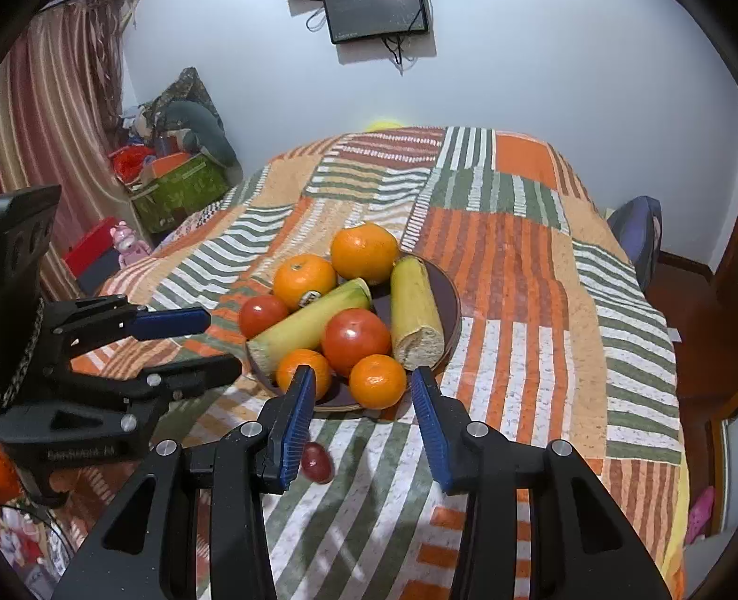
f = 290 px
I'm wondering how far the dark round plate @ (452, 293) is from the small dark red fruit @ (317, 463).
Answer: 16.8 centimeters
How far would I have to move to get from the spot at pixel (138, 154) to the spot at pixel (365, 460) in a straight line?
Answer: 184.6 centimeters
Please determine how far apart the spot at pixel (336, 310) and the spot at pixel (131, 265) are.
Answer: 39.8 centimeters
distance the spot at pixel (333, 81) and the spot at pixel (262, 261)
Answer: 113.0 centimeters
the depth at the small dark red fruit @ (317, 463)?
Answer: 15.8 centimeters
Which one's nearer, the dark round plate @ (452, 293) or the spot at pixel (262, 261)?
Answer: the dark round plate @ (452, 293)
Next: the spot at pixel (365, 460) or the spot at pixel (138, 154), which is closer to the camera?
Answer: the spot at pixel (365, 460)
